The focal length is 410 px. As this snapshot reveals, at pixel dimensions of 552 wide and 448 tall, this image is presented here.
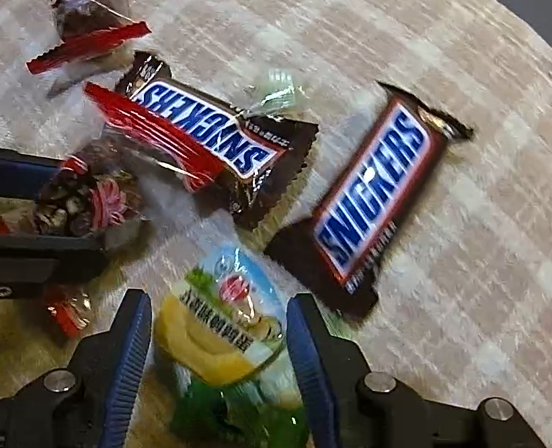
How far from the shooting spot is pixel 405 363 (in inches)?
5.32

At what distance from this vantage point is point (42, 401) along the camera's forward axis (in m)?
0.066

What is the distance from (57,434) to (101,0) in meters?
0.155

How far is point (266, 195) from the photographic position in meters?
0.136

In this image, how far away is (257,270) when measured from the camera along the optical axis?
13.4 centimetres

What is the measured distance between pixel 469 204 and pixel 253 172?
0.081 metres

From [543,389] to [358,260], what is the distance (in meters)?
0.097

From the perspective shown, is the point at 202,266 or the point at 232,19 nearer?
the point at 202,266

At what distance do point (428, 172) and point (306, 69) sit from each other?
64 millimetres

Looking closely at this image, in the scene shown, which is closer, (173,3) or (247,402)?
(247,402)

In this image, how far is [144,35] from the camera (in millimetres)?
152

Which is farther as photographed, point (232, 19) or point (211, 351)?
point (232, 19)

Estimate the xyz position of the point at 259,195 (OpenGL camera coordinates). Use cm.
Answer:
(-0.5, 0.9, -13.5)

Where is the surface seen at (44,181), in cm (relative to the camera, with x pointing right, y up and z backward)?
(-8.4, 1.5, -13.4)

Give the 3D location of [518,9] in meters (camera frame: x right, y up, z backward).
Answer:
(0.406, 0.329, -0.520)

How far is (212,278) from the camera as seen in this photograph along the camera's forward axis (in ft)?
0.435

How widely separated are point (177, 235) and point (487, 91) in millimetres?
138

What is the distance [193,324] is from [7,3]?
0.689 feet

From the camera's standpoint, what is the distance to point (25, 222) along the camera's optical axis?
0.148 m

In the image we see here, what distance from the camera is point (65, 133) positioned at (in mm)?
158

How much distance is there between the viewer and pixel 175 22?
165 millimetres
